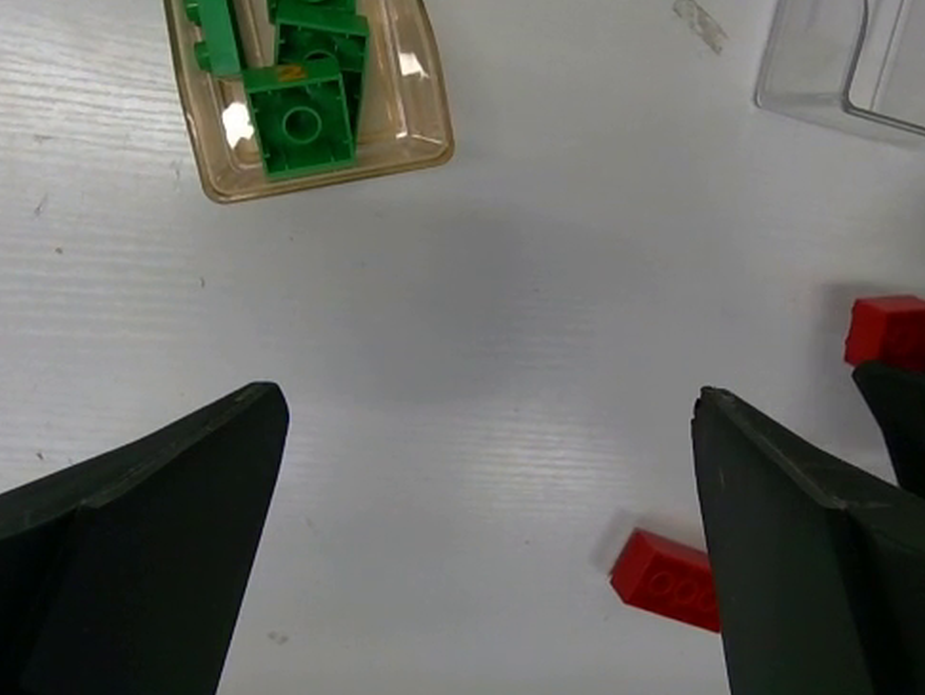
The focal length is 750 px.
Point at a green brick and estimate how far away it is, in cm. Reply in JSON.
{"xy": [297, 99], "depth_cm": 25.0}
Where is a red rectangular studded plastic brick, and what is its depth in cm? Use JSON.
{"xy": [661, 575], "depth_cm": 37.3}
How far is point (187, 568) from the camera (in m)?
0.11
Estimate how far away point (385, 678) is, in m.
0.37
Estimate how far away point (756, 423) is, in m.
0.12
